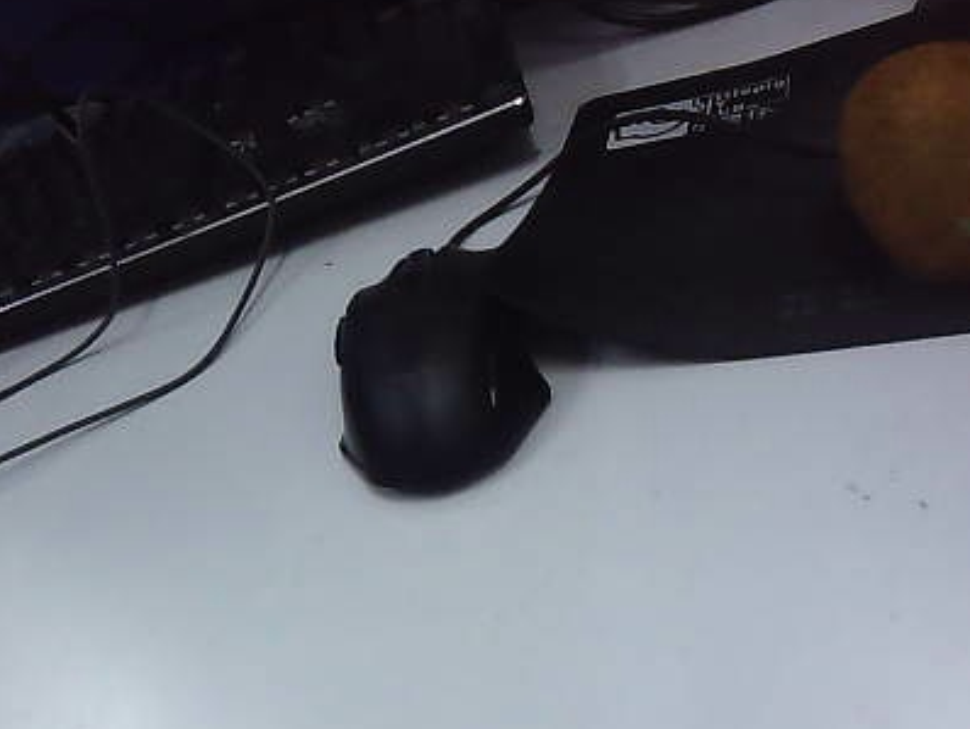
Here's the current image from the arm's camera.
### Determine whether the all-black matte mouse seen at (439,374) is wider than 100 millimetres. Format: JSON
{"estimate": false}

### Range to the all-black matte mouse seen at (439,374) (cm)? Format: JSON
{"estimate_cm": 32.8}

